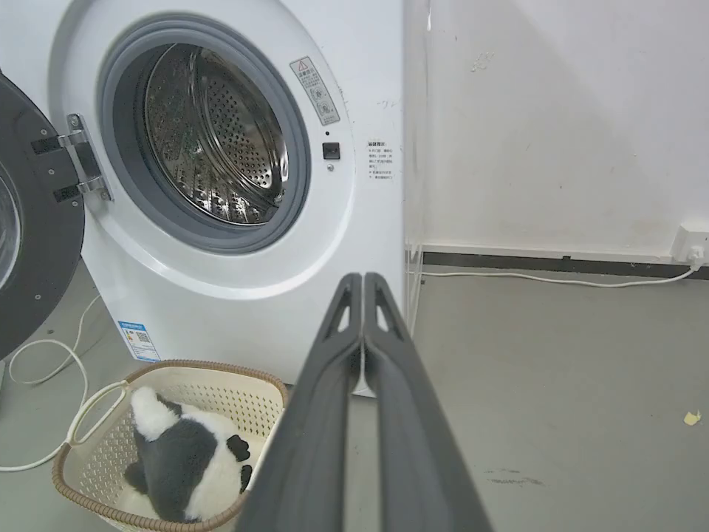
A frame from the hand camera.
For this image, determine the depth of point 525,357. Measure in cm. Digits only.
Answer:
78.4
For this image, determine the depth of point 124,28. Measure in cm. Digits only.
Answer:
45.9
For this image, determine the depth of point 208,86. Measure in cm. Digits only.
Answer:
72.2
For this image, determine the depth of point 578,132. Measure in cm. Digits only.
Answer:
85.0
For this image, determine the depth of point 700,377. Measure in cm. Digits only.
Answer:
69.0
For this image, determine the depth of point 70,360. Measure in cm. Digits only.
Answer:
87.7
